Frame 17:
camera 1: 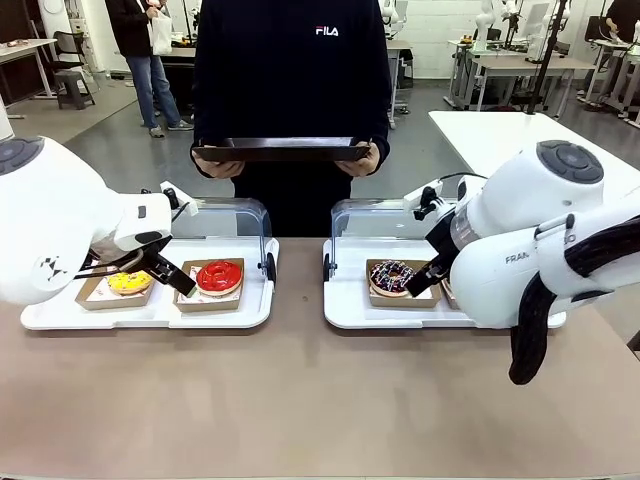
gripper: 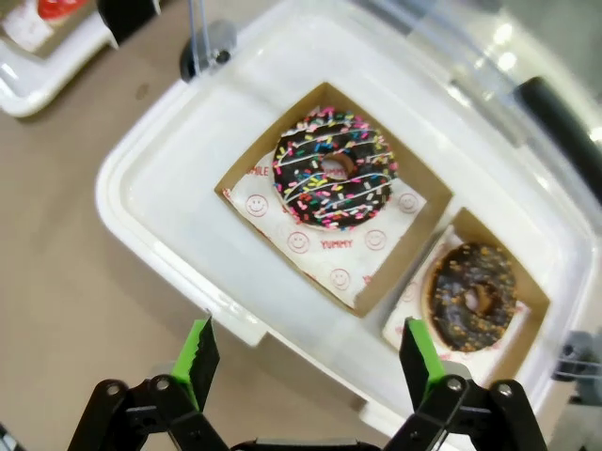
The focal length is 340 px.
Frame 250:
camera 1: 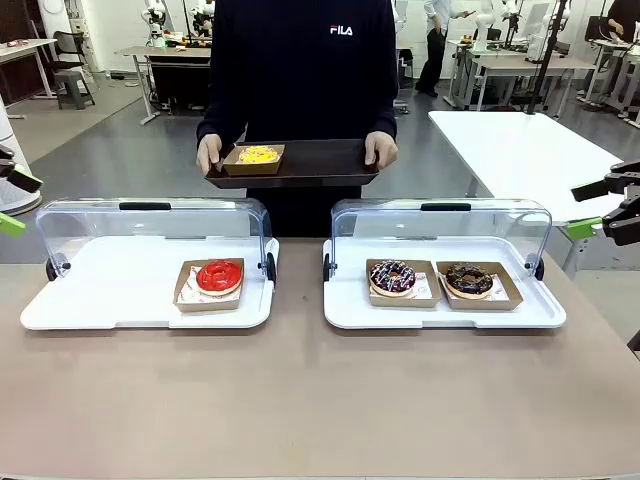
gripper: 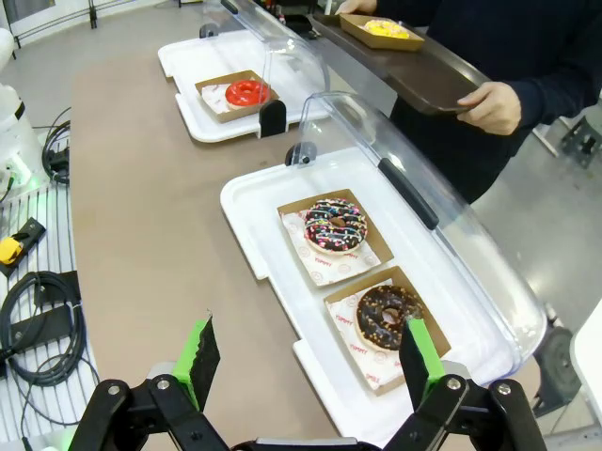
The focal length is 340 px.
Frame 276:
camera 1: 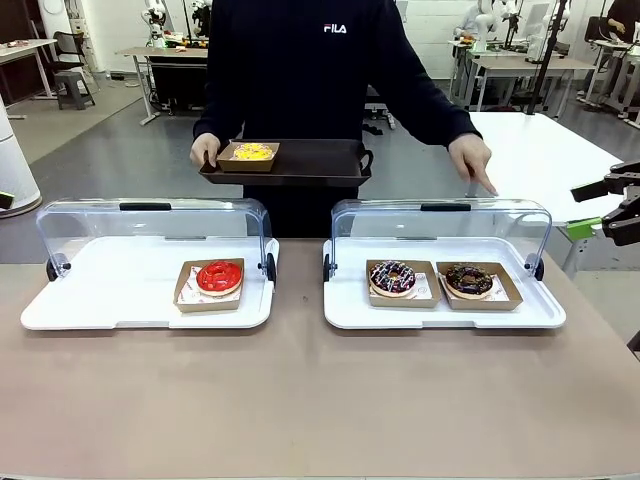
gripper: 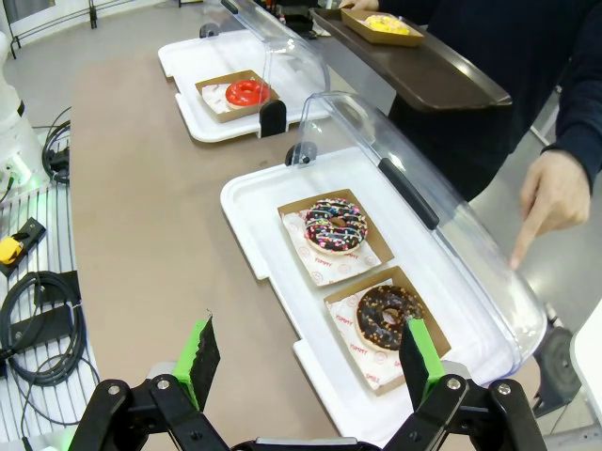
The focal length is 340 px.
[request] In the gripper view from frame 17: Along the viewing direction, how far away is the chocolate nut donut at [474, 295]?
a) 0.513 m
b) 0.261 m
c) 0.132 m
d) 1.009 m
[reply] b
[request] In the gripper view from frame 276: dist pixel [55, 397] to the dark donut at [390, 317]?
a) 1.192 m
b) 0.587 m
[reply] b
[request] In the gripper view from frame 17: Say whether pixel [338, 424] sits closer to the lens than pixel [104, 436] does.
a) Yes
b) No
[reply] b
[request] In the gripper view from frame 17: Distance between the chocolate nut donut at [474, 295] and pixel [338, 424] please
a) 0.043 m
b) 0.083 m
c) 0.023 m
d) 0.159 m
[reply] d
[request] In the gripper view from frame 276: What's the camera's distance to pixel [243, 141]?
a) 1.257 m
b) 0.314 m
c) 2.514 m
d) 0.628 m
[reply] d
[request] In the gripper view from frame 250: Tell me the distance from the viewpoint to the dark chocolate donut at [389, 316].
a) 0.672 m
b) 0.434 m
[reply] b
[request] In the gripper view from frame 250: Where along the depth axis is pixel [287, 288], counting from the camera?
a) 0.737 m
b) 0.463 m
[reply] b
